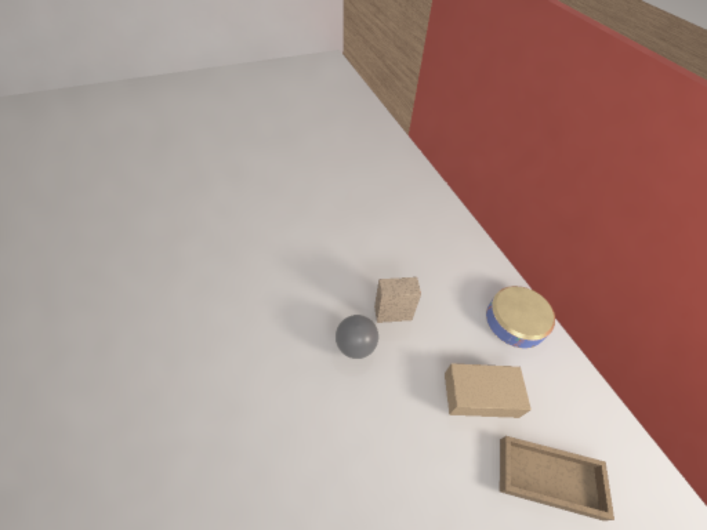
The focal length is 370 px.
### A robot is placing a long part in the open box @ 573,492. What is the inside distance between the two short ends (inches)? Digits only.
3.9

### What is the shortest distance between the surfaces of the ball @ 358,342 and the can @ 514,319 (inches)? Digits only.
6.4

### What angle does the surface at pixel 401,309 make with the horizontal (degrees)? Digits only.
90

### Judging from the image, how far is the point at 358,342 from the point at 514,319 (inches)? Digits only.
8.5

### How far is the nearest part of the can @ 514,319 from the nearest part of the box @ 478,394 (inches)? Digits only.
1.7

